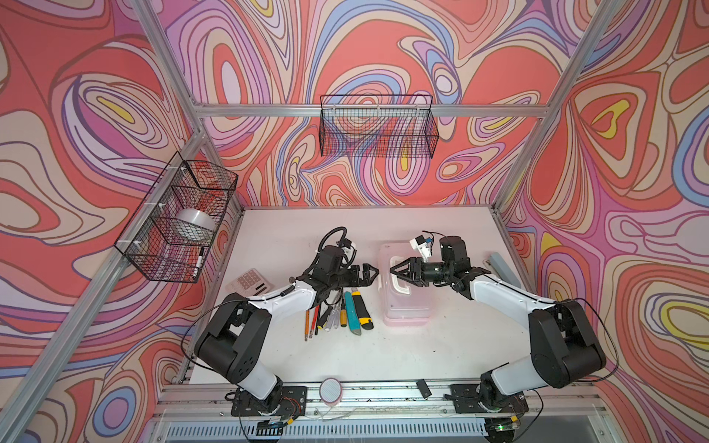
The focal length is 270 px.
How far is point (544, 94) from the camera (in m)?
0.91
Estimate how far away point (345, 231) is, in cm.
75.8
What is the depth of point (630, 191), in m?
0.66
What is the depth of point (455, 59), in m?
0.84
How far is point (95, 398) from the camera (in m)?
0.57
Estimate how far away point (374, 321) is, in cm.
89.7
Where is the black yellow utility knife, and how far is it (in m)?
(364, 319), 0.889 m
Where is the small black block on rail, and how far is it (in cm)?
(425, 391), 76.1 cm
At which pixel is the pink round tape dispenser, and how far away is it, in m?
(331, 391), 0.715 m
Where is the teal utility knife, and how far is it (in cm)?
(353, 322), 88.9 cm
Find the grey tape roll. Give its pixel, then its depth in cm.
(193, 216), 75.5 cm
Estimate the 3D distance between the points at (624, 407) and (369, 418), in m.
0.65
